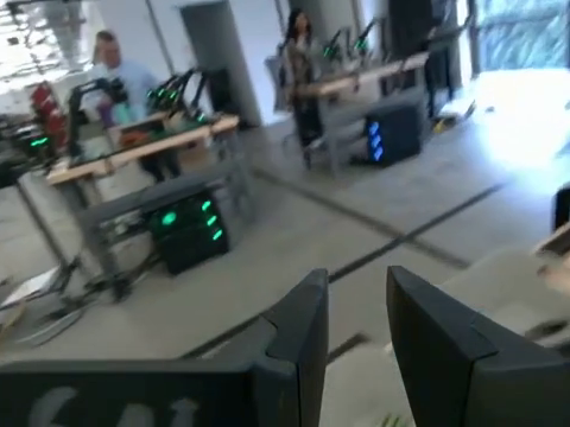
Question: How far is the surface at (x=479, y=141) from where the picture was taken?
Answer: 359 cm.

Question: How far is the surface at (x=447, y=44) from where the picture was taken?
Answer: 424 cm.

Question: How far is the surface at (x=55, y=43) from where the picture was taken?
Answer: 347 cm.

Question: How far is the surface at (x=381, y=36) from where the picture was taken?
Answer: 368 cm.

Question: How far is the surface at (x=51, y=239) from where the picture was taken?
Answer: 285 cm.

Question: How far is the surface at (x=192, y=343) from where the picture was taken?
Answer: 196 cm.

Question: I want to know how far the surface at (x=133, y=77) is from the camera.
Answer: 300 cm.

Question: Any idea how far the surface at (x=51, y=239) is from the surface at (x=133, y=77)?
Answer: 131 cm.

